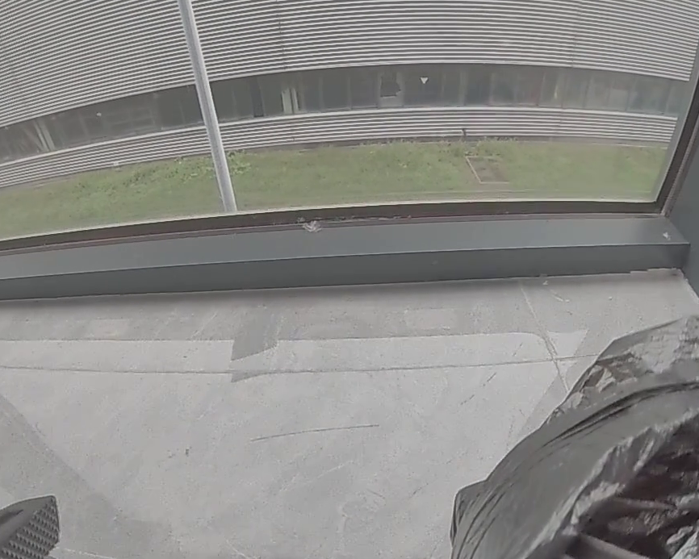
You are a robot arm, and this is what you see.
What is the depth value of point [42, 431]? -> It's 34.1 cm away.
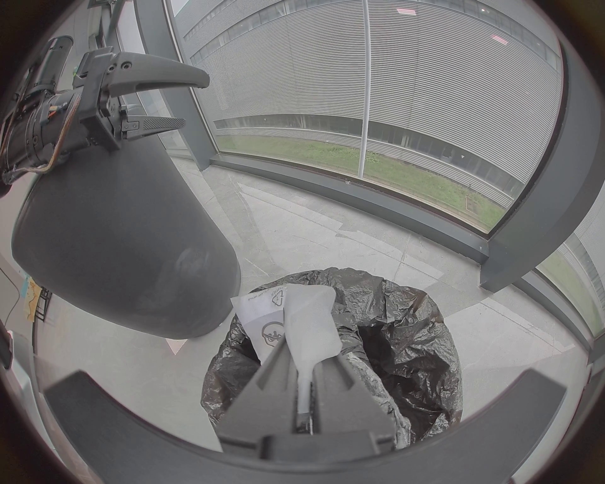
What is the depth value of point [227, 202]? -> It's 63.5 cm away.
